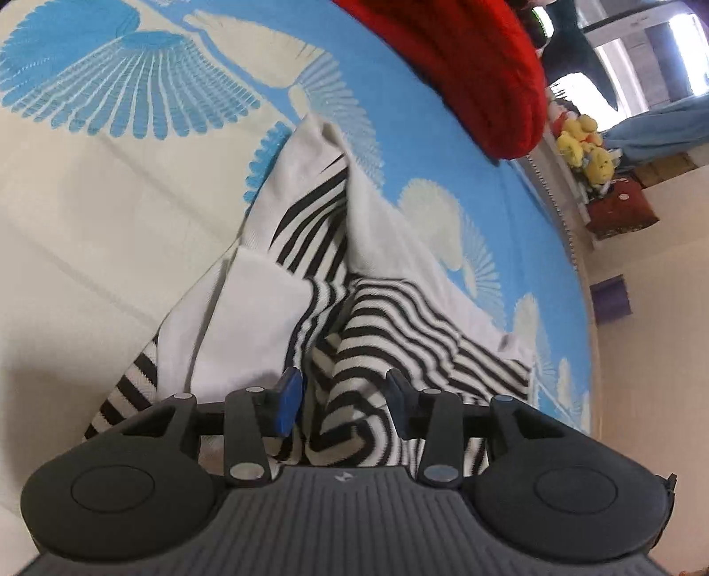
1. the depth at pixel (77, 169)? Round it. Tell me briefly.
13 cm.
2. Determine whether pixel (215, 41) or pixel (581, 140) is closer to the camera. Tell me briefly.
Looks like pixel (215, 41).
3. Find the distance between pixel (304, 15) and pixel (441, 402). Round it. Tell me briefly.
About 49 cm.
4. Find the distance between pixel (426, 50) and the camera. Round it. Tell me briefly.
48 cm from the camera.
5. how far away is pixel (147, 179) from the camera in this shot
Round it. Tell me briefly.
About 16 cm.
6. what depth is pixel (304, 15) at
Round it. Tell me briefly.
The depth is 33 cm.
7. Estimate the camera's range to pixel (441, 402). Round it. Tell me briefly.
Around 9 cm.
